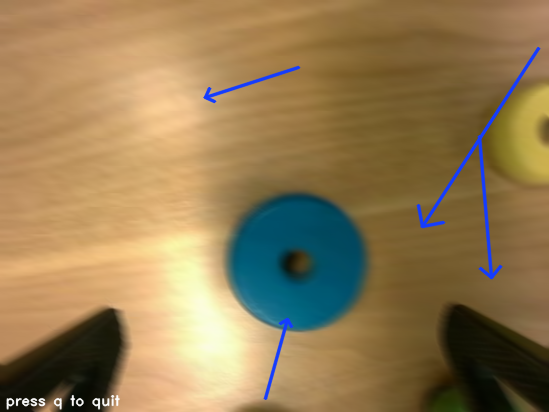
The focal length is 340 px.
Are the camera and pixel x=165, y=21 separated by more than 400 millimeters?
No
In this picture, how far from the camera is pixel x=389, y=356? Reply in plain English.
That's 178 millimeters.
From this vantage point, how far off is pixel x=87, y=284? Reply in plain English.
It's roughly 179 millimeters from the lens.
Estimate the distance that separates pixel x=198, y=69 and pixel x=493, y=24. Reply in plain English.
Somewhere around 152 millimeters.
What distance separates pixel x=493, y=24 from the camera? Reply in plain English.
About 170 millimeters.
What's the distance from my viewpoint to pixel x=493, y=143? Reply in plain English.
Around 165 millimeters.
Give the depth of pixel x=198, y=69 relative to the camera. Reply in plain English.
It's about 173 millimeters away.
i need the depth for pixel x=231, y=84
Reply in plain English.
It's 173 millimeters away.
